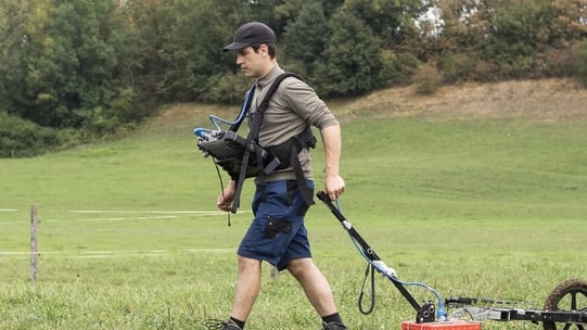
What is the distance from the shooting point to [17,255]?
2217cm

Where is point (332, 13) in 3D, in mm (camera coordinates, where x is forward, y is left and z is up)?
(77229, -2576, 9977)

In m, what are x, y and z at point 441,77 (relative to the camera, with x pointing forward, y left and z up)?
(73.05, -9.22, 5.45)

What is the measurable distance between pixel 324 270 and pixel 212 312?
6.56 m

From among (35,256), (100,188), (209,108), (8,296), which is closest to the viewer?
(8,296)

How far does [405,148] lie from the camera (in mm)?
60680

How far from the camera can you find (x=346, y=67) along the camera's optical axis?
75.4m

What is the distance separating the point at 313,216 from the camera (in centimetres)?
3770

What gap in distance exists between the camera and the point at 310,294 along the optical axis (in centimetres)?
807

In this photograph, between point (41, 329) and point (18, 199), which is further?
point (18, 199)

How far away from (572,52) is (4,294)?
61.9 metres

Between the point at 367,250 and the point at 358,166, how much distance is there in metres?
45.4

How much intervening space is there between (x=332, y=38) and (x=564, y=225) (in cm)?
4362

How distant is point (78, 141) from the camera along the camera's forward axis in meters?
78.1

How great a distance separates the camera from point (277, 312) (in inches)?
390

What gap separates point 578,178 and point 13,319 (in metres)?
40.9

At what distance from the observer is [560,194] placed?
145 ft

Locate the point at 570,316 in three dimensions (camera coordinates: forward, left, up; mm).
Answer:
(8087, -1919, -1050)

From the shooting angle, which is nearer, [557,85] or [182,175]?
[182,175]

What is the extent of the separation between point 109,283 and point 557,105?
172 ft

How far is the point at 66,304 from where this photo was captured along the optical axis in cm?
1036

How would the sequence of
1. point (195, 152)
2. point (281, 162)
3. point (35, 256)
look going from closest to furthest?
point (281, 162) < point (35, 256) < point (195, 152)

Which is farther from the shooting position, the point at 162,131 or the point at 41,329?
the point at 162,131
